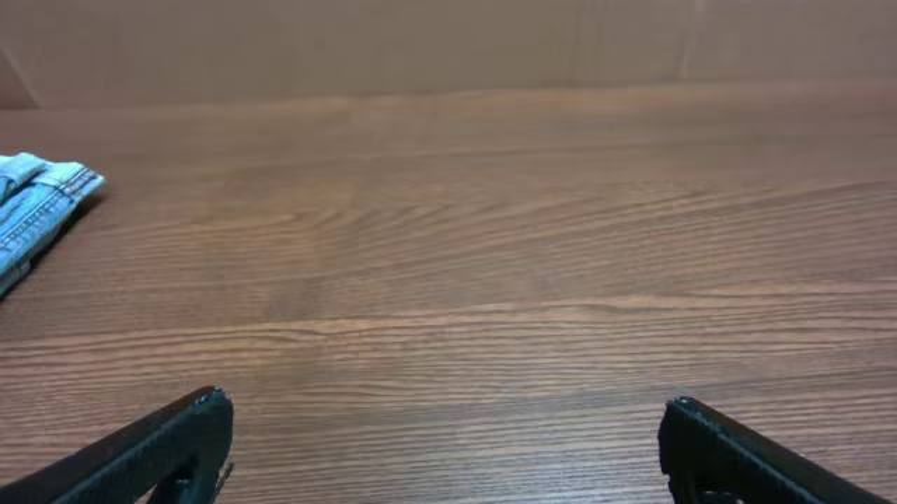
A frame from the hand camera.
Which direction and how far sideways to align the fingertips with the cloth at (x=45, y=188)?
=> left 0.327 m
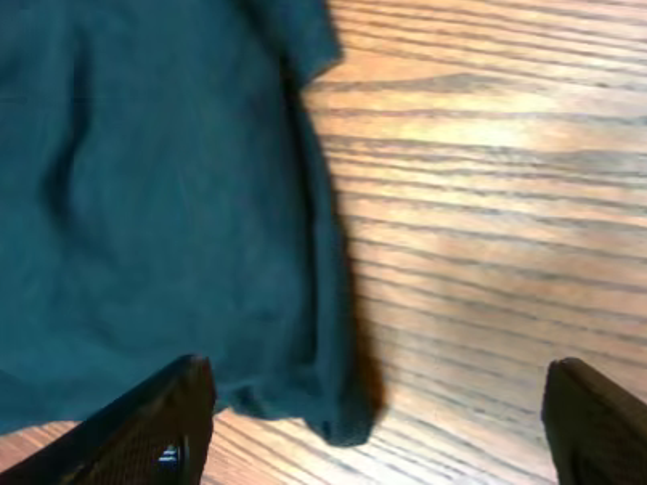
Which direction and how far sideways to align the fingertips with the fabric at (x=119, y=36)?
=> left 0.108 m
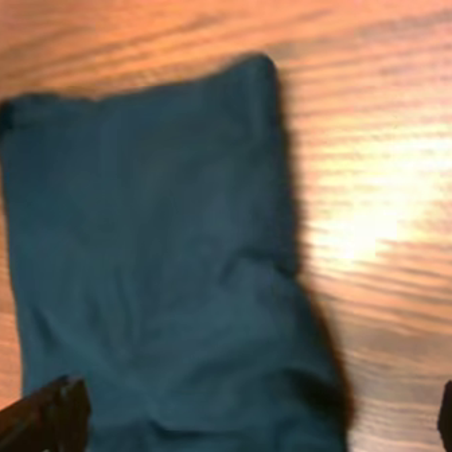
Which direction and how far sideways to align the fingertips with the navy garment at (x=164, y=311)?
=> left 0.053 m
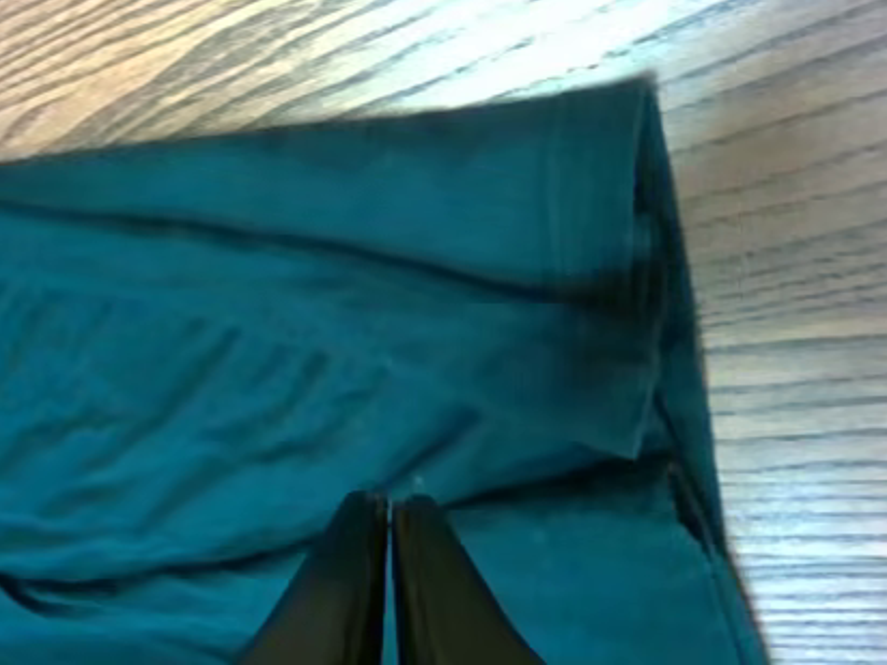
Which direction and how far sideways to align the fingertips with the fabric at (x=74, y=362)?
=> left 0.123 m
